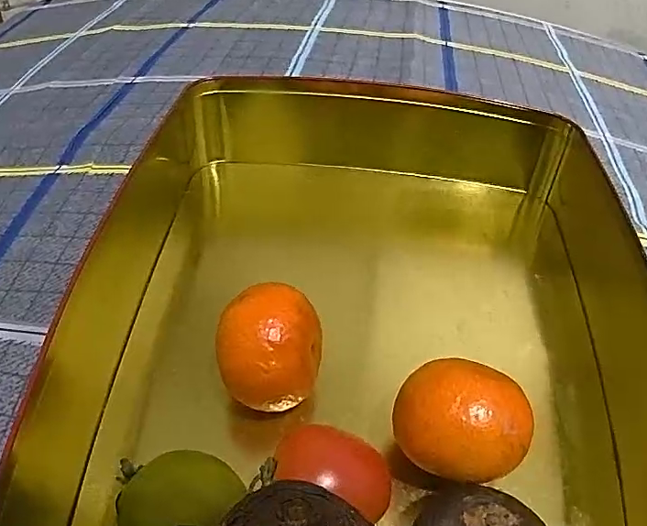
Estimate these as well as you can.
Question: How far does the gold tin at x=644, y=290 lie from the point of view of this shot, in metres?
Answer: 0.166 m

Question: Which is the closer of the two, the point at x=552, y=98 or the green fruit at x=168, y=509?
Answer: the green fruit at x=168, y=509

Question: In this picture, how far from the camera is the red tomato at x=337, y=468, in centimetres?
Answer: 13.4 cm

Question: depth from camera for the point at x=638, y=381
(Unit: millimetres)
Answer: 162 mm

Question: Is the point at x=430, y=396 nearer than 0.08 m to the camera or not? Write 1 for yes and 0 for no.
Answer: 0

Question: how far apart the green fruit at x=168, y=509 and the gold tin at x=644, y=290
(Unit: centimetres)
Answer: 15.9 cm

